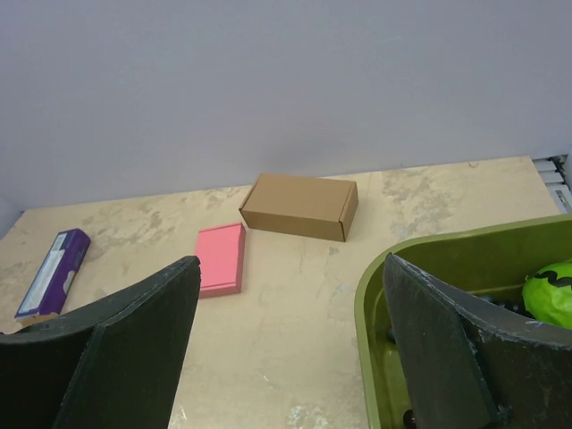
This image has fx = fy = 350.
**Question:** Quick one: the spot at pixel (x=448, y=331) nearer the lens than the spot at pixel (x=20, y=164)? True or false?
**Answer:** true

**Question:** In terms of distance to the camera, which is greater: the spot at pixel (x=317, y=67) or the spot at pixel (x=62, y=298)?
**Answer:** The farther one is the spot at pixel (x=62, y=298).

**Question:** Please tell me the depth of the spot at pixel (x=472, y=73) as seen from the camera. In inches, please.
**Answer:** I'd estimate 20.1 inches.

